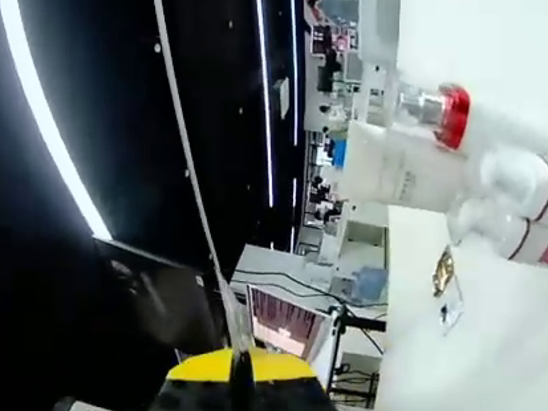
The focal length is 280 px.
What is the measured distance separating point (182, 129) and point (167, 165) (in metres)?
0.418

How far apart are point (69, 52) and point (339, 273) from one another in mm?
3676

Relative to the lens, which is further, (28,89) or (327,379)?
(28,89)

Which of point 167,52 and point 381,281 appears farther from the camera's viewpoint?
point 381,281

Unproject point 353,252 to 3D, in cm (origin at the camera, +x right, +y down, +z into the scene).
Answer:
(108.8, 62.1, 364.6)

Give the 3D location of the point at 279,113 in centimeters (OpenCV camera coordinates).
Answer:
(12.7, -176.1, 513.7)

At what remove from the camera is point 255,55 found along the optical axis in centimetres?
405.1

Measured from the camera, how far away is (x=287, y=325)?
0.737m

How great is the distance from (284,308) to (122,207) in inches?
83.47

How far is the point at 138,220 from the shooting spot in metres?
2.482

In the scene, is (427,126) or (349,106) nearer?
(427,126)

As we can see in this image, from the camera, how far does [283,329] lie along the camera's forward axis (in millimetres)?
763

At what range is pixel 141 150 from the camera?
235.5 cm

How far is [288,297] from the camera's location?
0.664 metres

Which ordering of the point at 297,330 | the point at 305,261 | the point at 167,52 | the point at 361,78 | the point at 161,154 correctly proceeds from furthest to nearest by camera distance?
the point at 305,261, the point at 361,78, the point at 161,154, the point at 167,52, the point at 297,330

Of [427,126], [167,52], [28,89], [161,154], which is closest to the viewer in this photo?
[427,126]

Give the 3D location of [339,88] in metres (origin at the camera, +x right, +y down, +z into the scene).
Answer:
(1.124, -1.975, 4.329)

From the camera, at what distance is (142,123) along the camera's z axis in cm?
229.7

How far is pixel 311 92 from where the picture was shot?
5341 mm

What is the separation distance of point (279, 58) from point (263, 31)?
826mm

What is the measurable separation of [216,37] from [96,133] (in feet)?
6.921

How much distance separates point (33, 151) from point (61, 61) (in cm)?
67.9

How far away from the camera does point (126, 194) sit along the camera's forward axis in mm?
2286
